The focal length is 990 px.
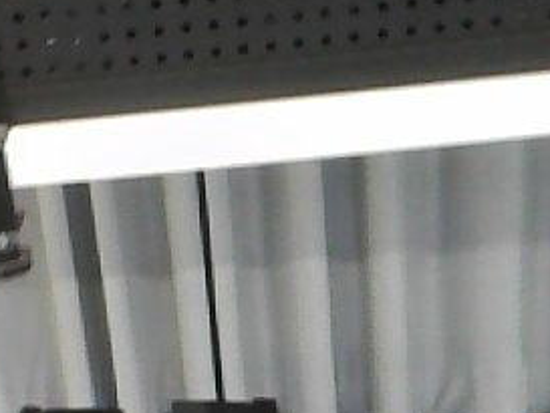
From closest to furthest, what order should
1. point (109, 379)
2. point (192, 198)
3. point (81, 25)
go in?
point (81, 25) < point (192, 198) < point (109, 379)

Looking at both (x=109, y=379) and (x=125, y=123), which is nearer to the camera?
(x=125, y=123)

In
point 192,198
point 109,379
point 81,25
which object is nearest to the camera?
point 81,25

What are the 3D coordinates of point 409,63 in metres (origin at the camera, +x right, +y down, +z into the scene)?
(0.078, -0.084, 0.605)

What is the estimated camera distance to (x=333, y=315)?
1508 mm

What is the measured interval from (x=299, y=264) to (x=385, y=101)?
2.773 feet

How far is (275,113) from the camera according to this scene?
59.5 cm

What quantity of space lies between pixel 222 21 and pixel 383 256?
89.8cm

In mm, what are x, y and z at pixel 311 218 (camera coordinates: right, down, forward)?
(50, 17, 1406)

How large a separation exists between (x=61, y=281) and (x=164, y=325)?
17.0 centimetres

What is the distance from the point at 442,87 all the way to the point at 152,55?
6.79 inches

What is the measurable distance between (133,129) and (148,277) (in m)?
0.859

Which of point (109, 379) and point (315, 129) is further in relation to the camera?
point (109, 379)

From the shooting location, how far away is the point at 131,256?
140.3 cm

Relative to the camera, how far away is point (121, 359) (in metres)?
1.454

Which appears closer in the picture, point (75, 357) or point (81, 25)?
point (81, 25)

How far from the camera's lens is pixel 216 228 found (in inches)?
54.10

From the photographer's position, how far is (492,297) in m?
1.507

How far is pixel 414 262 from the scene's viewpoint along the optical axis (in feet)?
4.833

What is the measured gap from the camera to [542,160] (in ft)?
4.756

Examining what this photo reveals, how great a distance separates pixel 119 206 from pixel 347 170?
318mm

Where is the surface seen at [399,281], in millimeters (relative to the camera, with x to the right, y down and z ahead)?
(176, 107, 1462)

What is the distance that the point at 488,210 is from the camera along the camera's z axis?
145.2 cm
